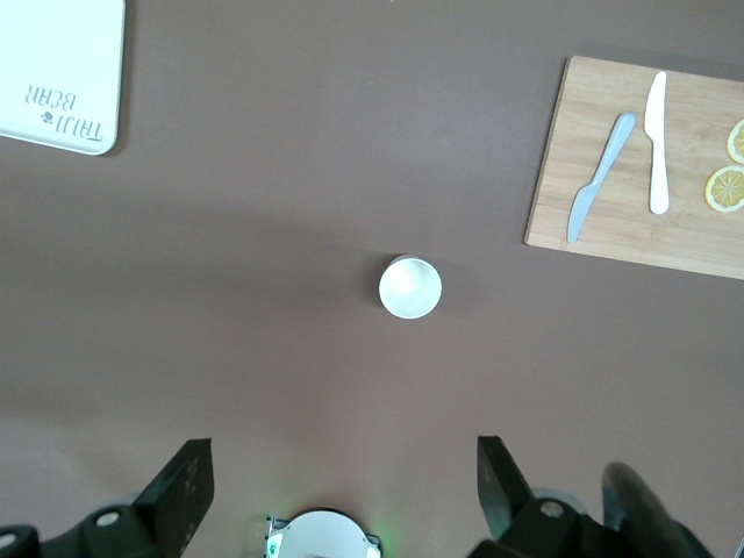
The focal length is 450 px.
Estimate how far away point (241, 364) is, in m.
0.673
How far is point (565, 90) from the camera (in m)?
0.563
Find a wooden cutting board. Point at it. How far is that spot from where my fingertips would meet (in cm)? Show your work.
Where the fingertips would meet: pixel (345, 444), depth: about 16.4 cm
Wooden cutting board: pixel (637, 163), depth: about 58.1 cm
Forward = object depth - fingertip depth = 58.1 - 16.4 = 41.7 cm
Right of the fingertips: about 35.3 cm
Down from the fingertips: about -21.3 cm
Distance = sqrt(forward^2 + right^2 + down^2) = sqrt(41.7^2 + 35.3^2 + (-21.3)^2) = 58.6 cm
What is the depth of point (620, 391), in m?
0.665
